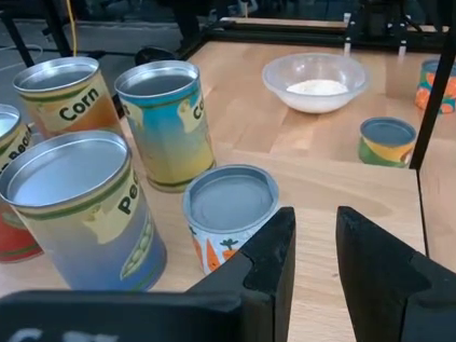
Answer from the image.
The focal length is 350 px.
Input: Which edge of the image, left or right, should be trimmed inward to remove the blue-and-yellow can located at (160, 85) while keeping the silver-topped can located at (68, 186)?
Output: right
Input: Suppose a robot must pull the silver-topped can located at (68, 186), not push it, so it lines up with the image centre. Which side of the silver-topped can located at (68, 186) should the gripper hold, left or right?
Output: right
Input: Would a camera move just long enough to touch the blue-and-yellow can located at (160, 85) be too short to touch the silver-topped can located at (68, 186)?
Output: no
